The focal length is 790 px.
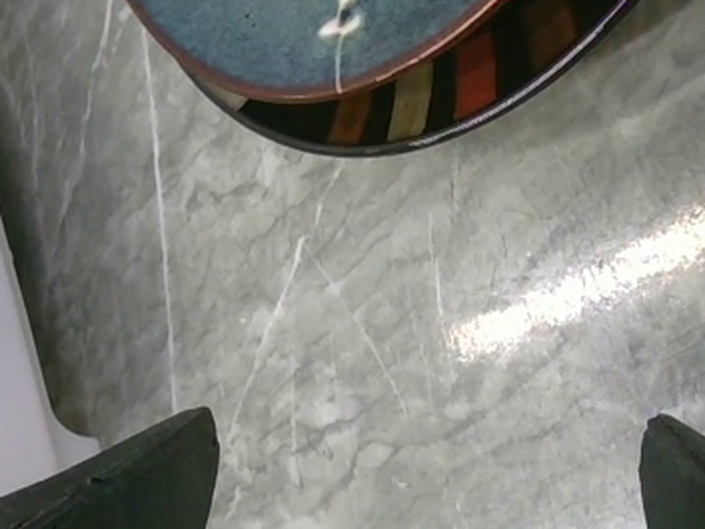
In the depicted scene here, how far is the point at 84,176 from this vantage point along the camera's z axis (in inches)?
14.56

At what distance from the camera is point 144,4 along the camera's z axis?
0.240 meters

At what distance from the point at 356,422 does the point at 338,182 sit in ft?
0.256

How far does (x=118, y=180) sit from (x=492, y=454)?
209 mm

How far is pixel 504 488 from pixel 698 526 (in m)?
0.114

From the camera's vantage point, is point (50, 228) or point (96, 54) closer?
point (96, 54)

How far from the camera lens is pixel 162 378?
33.8 cm

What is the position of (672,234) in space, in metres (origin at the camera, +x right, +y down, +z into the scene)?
(0.075, -0.007, 0.178)

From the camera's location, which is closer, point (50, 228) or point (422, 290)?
point (422, 290)

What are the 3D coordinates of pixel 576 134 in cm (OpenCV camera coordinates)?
(5.6, -3.3, 19.5)

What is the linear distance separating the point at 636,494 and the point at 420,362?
0.076 m

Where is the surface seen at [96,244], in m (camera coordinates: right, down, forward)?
(-0.113, -0.008, 0.368)

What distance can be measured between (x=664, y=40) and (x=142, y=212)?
22.7 centimetres

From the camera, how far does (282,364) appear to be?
0.925 feet

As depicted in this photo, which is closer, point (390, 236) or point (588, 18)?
point (588, 18)

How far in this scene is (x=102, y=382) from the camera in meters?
0.374

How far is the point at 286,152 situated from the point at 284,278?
4.3cm

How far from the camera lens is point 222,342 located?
0.307 meters

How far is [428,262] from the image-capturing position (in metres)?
0.232

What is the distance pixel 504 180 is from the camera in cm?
21.1

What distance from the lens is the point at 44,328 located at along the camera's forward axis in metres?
0.411

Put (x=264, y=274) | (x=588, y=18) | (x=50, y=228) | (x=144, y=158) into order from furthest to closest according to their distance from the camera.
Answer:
1. (x=50, y=228)
2. (x=144, y=158)
3. (x=264, y=274)
4. (x=588, y=18)

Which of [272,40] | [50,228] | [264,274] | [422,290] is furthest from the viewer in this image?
[50,228]
